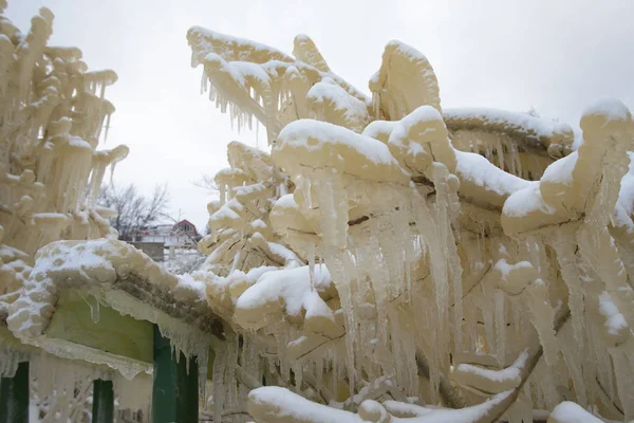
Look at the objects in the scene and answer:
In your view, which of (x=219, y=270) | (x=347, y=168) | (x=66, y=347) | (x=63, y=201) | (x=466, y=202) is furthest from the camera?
(x=63, y=201)

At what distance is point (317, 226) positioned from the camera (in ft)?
8.34

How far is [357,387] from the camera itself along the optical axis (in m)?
3.87

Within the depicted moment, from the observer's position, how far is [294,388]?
4.28 metres

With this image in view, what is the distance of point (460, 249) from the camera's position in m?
3.16

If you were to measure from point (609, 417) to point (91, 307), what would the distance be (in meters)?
3.82

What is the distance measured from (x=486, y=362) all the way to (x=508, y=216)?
3.48 ft

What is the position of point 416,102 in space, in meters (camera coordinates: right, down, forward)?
(0.81, -0.89, 3.33)

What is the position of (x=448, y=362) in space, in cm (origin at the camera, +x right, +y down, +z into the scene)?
(113, 129, 351)

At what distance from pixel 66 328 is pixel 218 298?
119 centimetres

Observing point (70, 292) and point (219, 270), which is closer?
point (70, 292)

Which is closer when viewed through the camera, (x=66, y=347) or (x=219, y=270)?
(x=66, y=347)

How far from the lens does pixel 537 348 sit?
2711mm

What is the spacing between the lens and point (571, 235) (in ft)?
7.30

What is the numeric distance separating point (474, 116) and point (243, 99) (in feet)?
7.27

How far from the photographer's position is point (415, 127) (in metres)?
2.11

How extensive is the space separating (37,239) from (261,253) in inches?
201

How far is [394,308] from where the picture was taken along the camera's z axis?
3.43 m

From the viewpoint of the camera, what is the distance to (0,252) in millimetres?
7512

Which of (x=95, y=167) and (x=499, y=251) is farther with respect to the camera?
(x=95, y=167)

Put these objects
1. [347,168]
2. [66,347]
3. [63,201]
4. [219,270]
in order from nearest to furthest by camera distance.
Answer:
1. [347,168]
2. [66,347]
3. [219,270]
4. [63,201]

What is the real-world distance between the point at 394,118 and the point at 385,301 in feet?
5.92

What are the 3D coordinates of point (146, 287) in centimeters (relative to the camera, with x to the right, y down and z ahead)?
(-131, 58, 315)
